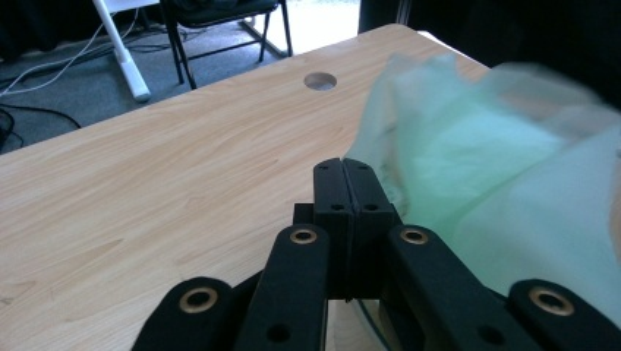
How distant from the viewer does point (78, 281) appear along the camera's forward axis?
274 mm

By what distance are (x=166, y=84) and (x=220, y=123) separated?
131.7 centimetres

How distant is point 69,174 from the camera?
0.355 metres

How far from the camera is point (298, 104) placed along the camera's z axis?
1.451ft

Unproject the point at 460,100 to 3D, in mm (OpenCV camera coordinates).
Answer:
(69, -35, 146)

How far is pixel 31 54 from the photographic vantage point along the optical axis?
1673 mm

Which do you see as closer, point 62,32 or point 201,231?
point 201,231

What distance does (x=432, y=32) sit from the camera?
156.7 cm

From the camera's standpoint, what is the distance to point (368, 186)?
0.315 feet

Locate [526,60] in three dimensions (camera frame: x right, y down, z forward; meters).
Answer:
(0.843, -0.450, 1.231)

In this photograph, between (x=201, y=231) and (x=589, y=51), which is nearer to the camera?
(x=201, y=231)

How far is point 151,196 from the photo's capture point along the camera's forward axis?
0.336 m

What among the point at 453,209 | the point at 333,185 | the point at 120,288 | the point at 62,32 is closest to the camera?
the point at 333,185

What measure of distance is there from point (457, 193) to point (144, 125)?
39.8 cm

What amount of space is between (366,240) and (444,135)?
0.271ft

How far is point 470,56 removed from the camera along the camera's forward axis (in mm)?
1445

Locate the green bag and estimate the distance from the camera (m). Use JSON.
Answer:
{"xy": [498, 168], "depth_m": 0.134}

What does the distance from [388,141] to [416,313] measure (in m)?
0.102
